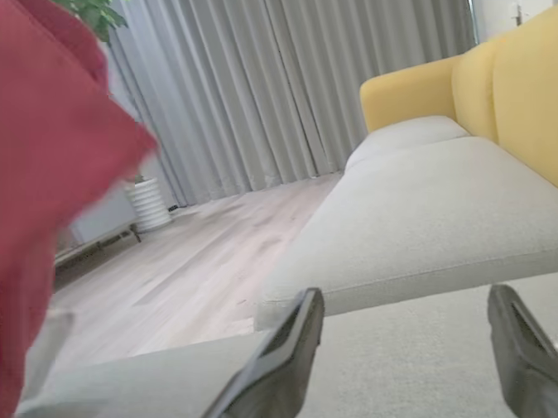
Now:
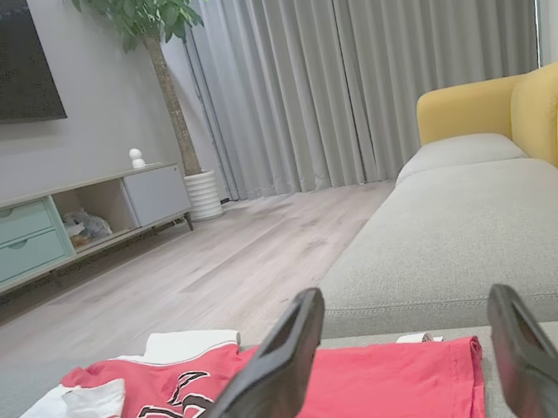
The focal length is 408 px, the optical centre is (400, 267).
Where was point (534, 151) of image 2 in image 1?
[476, 129]
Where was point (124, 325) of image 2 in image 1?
[76, 346]
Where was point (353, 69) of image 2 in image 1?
[292, 61]
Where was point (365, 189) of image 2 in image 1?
[317, 182]
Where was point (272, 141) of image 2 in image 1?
[216, 142]
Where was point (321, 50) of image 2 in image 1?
[256, 44]
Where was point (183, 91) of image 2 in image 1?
[114, 97]
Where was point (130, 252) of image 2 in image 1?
[76, 272]
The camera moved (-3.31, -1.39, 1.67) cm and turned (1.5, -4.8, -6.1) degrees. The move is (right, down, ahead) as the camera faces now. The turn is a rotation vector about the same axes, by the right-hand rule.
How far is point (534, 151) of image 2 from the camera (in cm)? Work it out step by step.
Match in image 1: (476, 129)
Lens distortion: small
With the camera's turn undone = (476, 129) rotated by (-1.5, 4.8, 6.1) degrees = (525, 149)
Disparity in x = 525 - 534 = -9 px, too small to triangulate
Estimated depth ≈ 174.4 cm
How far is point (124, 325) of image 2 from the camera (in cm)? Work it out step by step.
Match in image 1: (76, 346)
Lens distortion: too large to triangulate
Estimated depth ≈ 150.3 cm
